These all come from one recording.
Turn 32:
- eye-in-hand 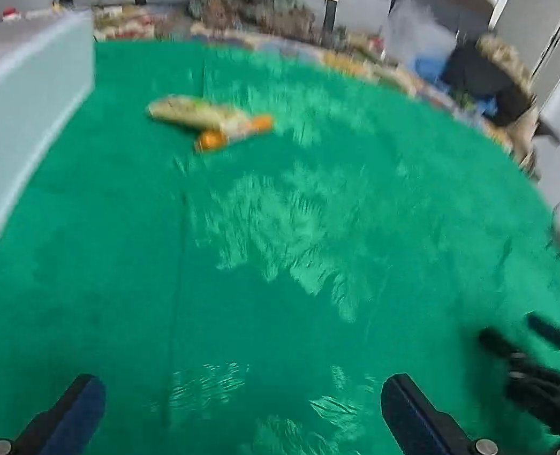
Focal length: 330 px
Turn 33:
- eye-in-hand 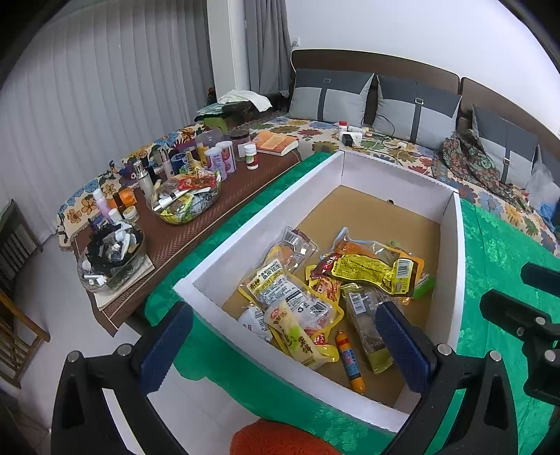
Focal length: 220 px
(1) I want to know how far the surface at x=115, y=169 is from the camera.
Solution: Depth: 0.795 m.
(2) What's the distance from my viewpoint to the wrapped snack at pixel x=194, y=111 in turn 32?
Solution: Close to 0.287 m.
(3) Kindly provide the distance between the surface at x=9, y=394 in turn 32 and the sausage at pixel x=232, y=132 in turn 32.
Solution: 0.268 m or so.
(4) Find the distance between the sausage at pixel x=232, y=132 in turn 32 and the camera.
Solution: Approximately 0.293 m.
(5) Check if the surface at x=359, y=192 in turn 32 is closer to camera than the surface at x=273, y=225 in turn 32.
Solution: Nope.
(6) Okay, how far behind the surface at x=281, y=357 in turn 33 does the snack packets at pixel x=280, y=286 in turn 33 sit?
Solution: Depth difference is 0.122 m.
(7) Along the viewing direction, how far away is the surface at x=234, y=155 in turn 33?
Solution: It's 0.761 m away.
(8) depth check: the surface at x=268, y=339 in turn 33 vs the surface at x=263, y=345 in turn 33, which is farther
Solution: The more distant is the surface at x=268, y=339 in turn 33.
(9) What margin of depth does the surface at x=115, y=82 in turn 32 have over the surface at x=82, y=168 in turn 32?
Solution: Approximately 0.110 m.
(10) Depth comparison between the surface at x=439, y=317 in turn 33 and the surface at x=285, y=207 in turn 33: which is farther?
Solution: The surface at x=285, y=207 in turn 33, it's more distant.
